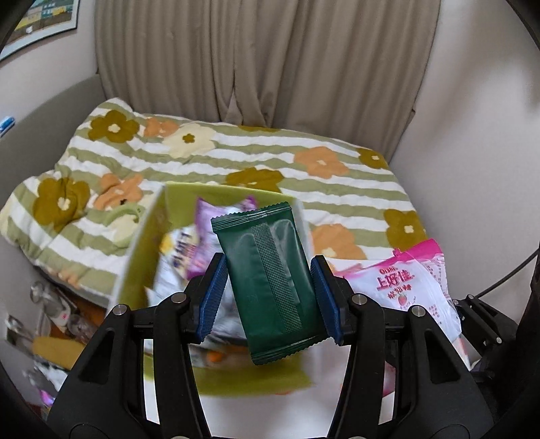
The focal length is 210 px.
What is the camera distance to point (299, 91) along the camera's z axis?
1135 mm

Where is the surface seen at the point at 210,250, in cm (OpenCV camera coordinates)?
(-7.8, 5.5, 25.9)

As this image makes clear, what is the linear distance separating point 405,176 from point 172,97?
1.659 m

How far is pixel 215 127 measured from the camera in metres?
1.079

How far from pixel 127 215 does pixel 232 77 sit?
37.35 inches

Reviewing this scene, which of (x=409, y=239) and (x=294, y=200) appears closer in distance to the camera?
(x=294, y=200)

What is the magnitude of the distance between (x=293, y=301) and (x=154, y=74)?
4.817 feet

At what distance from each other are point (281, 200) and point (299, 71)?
3.427 feet

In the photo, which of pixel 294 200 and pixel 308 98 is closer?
pixel 294 200

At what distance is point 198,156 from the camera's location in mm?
923

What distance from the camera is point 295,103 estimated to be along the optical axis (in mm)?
1197

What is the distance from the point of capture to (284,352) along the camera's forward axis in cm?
8.8

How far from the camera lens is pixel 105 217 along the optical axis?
0.625 meters

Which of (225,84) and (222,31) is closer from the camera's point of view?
(222,31)

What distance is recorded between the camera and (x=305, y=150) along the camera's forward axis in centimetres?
109.0

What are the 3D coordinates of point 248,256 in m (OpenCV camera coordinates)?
(-0.012, 0.026, 0.108)

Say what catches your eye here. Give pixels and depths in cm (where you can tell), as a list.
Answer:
- lime green box [145,243]: 28.3 cm
- dark green snack packet [270,280]: 10.2 cm
- pink bag [405,283]

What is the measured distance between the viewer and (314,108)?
1212mm
